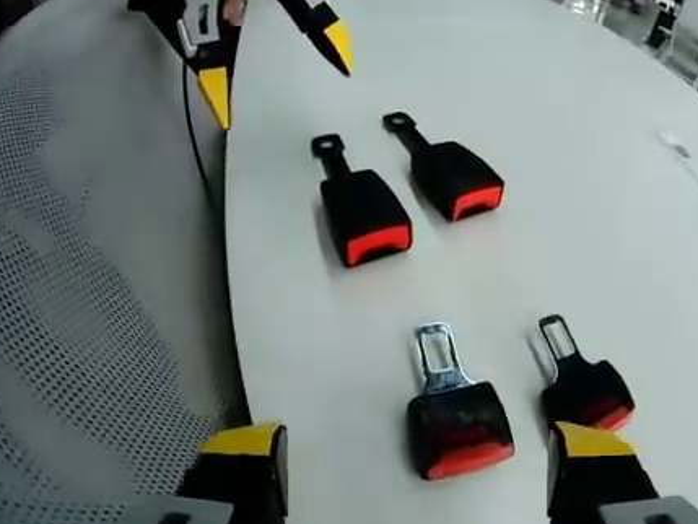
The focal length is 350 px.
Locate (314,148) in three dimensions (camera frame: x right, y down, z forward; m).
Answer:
(-0.034, -0.106, 0.313)

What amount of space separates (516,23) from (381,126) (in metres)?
0.635

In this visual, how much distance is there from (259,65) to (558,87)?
0.474m

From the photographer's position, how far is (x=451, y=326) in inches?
8.05

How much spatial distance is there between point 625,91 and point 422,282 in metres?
0.624

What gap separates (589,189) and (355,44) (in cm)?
43.7

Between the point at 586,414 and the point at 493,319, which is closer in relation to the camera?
the point at 586,414

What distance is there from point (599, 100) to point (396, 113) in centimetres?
37.6

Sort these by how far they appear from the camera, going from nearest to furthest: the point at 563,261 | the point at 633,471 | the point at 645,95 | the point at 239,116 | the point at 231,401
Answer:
1. the point at 633,471
2. the point at 231,401
3. the point at 563,261
4. the point at 239,116
5. the point at 645,95

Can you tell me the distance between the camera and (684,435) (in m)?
0.131

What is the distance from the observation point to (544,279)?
0.720 feet

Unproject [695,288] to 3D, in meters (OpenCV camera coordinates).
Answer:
(0.323, 0.018, 0.201)

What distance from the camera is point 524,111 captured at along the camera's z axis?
1.200ft

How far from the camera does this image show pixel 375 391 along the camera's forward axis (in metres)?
0.184

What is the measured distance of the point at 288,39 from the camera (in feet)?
1.809

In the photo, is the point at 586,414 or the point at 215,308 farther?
the point at 215,308

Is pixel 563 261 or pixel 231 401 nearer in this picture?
pixel 231 401

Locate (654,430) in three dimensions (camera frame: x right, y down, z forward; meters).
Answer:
(0.201, 0.112, 0.141)

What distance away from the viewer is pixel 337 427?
0.173 meters

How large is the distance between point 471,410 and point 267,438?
0.361 ft

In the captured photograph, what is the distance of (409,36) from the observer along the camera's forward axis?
52.2 centimetres

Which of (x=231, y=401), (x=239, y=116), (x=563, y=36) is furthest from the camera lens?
(x=563, y=36)

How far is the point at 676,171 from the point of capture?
1.022 feet
